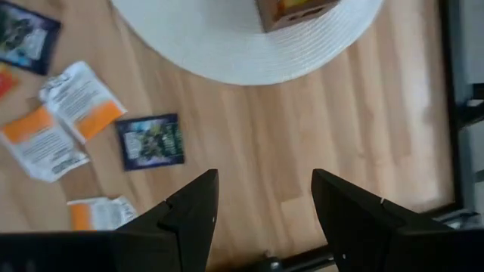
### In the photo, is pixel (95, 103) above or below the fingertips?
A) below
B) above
B) above

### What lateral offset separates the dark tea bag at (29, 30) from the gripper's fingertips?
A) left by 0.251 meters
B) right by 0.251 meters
A) left by 0.251 meters

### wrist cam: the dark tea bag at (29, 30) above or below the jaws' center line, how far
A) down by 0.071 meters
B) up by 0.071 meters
B) up by 0.071 meters

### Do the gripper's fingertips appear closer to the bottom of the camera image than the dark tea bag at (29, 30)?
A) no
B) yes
B) yes

